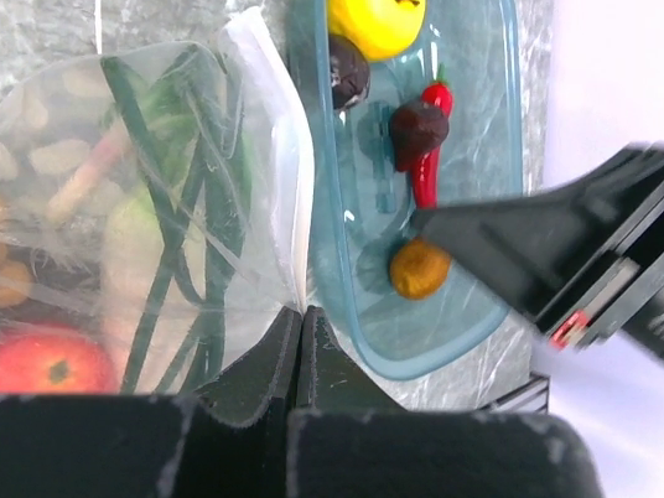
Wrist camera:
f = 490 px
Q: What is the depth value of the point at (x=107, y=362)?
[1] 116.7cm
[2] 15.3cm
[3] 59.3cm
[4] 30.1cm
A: [4]
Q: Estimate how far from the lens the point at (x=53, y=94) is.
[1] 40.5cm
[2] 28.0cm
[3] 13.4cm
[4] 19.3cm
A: [2]
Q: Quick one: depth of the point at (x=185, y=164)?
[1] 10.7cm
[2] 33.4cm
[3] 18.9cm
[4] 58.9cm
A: [2]
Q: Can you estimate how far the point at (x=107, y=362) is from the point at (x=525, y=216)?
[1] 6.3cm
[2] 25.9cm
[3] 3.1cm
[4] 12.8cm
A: [2]
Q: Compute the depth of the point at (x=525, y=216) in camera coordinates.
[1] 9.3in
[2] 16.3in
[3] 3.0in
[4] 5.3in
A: [1]
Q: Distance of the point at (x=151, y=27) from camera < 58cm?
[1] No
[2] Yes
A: [2]
